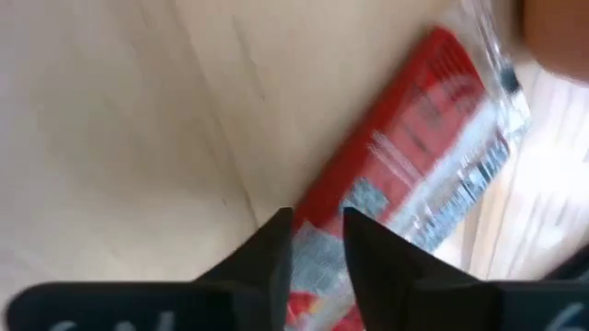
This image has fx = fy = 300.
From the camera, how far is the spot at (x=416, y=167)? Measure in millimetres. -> The spot at (x=416, y=167) sits 128 millimetres from the camera.
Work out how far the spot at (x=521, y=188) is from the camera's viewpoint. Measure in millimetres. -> The spot at (x=521, y=188) appears at a camera distance of 208 millimetres.
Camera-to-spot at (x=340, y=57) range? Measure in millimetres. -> The spot at (x=340, y=57) sits 104 millimetres from the camera.
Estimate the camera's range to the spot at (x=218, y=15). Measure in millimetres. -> The depth of the spot at (x=218, y=15) is 83 millimetres.
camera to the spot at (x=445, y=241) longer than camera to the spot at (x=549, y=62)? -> Yes.
